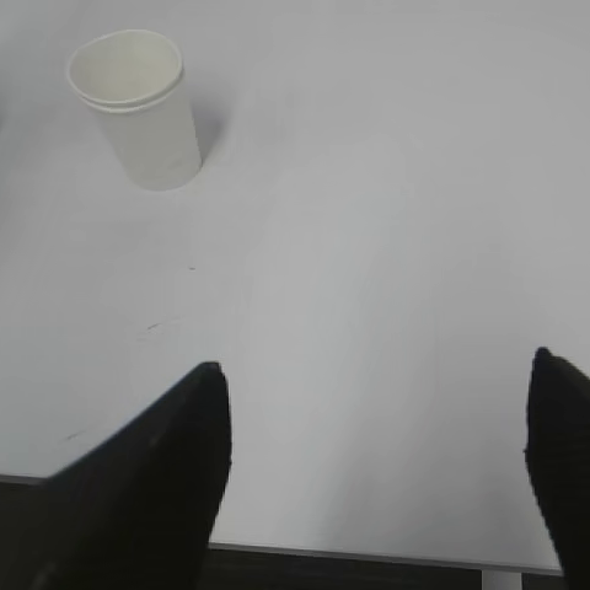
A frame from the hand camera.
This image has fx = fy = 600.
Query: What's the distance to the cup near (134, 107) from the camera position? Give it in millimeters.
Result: 370
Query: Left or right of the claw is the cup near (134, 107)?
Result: left
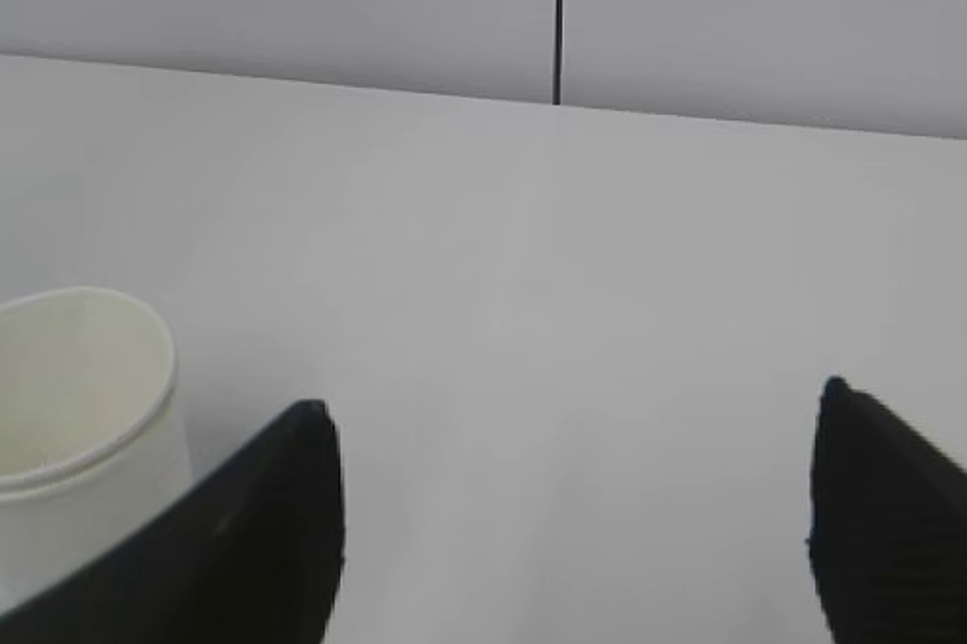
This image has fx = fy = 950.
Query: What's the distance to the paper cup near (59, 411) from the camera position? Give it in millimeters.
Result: 294
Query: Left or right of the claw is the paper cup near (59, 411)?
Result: left
